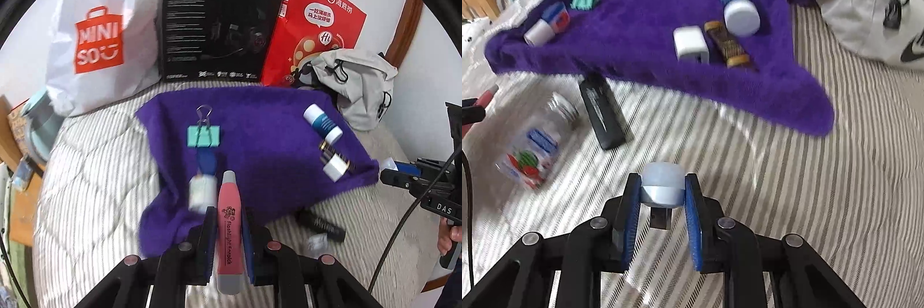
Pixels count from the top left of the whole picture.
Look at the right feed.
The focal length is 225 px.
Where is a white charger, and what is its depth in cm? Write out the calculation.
Location: (690, 43)
Opposite edges: (674, 47), (706, 43)
Span in pixels = sqrt((706 - 674)^2 + (47 - 43)^2) = 32 px
Real span: about 2.7 cm
Distance = focal length * real span / span in pixels = 225 * 2.7 / 32 = 19.0 cm
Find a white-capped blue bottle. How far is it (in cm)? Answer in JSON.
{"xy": [738, 6], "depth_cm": 18.7}
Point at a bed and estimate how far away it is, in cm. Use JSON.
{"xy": [822, 184], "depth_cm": 13.5}
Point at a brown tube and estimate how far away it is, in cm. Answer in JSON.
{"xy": [728, 44], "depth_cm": 19.4}
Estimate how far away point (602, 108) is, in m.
0.183
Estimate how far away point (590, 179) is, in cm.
16.3
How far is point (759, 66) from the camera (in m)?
0.186
